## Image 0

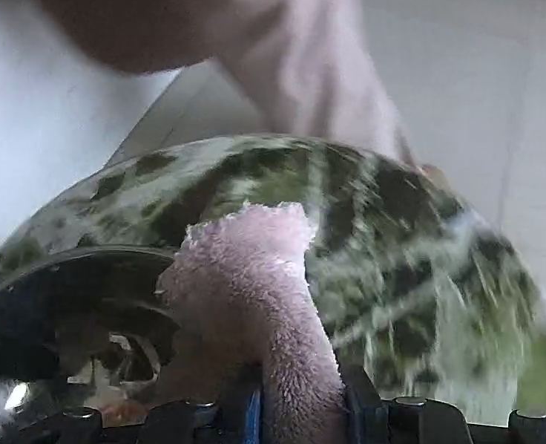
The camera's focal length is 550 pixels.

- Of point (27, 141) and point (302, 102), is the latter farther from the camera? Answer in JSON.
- {"value": false}
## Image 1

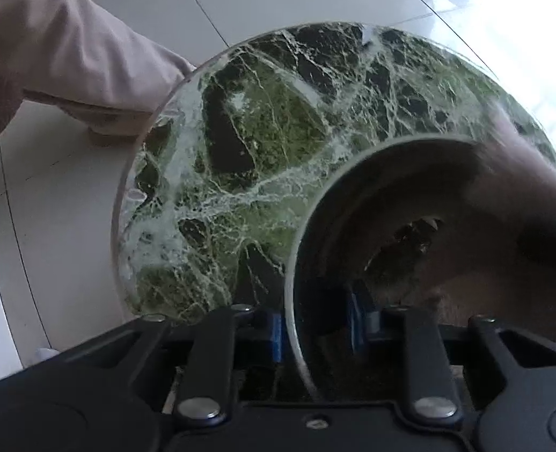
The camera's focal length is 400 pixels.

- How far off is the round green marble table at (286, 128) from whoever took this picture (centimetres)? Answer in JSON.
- {"value_cm": 21.7}
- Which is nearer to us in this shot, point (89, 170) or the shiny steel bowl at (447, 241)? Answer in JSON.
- {"value": "shiny steel bowl at (447, 241)"}
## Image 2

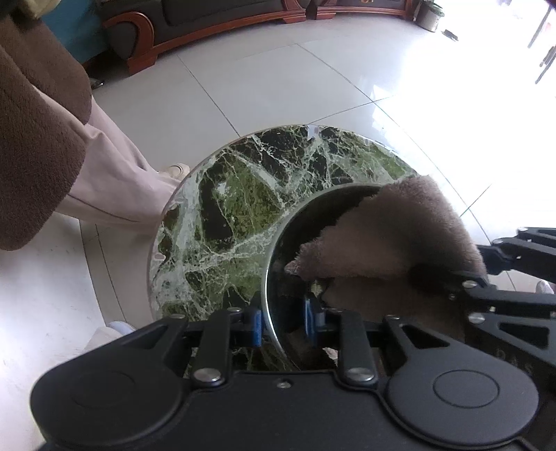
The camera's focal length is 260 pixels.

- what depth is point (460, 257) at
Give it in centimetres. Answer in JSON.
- {"value_cm": 12.9}
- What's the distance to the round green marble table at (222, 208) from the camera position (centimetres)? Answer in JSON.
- {"value_cm": 21.5}
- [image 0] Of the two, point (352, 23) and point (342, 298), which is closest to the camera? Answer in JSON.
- {"value": "point (342, 298)"}
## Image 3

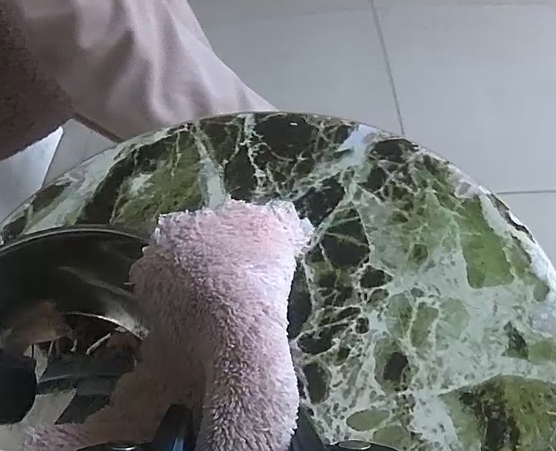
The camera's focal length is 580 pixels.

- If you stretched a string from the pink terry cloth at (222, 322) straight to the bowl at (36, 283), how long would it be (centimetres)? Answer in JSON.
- {"value_cm": 7.0}
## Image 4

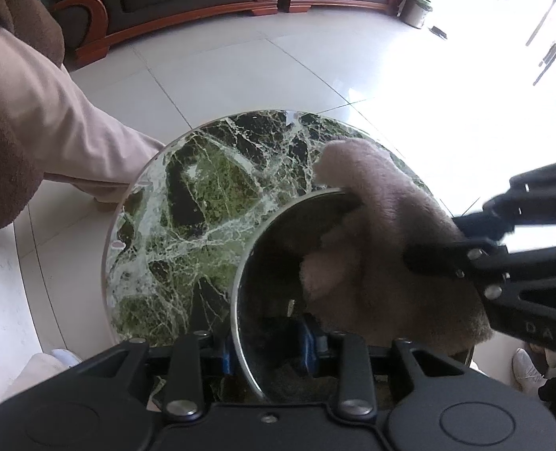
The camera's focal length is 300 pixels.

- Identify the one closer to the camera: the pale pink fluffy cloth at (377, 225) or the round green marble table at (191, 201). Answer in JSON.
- {"value": "pale pink fluffy cloth"}
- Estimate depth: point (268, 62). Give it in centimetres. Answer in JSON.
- {"value_cm": 112.0}
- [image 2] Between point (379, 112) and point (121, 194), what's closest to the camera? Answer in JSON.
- {"value": "point (121, 194)"}
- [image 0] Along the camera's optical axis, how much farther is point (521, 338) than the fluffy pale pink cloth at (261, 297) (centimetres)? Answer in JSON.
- {"value_cm": 7.4}
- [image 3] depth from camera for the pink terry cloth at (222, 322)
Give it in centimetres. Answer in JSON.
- {"value_cm": 13.0}
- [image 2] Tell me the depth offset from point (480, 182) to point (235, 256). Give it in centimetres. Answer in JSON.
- {"value_cm": -62.9}
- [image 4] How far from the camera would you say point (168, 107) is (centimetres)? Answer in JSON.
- {"value_cm": 92.0}
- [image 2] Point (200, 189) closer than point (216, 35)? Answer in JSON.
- {"value": true}
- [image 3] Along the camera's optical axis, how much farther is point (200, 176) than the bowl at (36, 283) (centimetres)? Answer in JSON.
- {"value_cm": 10.6}
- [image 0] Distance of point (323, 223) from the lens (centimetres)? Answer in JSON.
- {"value_cm": 25.3}
